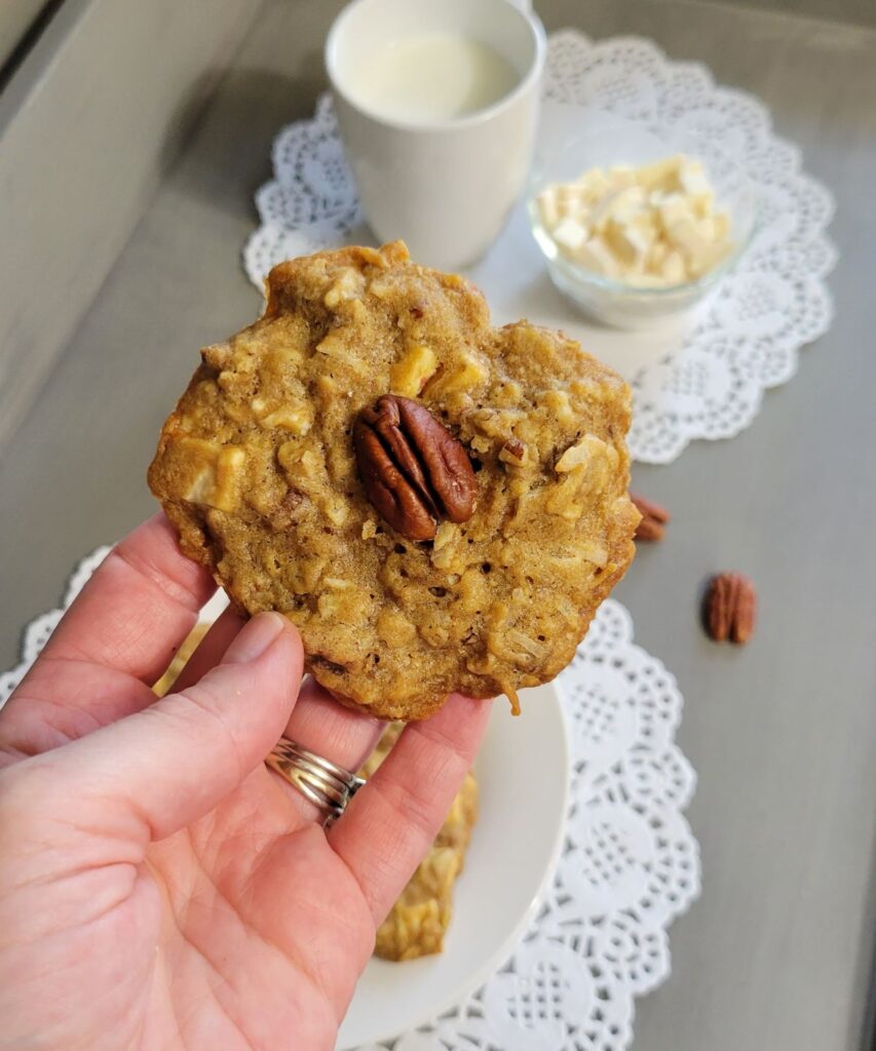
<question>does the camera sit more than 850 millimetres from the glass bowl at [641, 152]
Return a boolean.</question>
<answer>false</answer>
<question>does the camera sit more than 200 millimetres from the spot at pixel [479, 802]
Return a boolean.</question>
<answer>true</answer>
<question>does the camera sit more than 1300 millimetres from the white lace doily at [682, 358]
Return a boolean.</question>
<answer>false</answer>
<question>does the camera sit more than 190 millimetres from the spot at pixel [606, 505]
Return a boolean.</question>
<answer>true</answer>
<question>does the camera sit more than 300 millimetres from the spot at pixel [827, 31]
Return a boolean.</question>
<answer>true</answer>
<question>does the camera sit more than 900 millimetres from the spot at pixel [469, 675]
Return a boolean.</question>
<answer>false</answer>
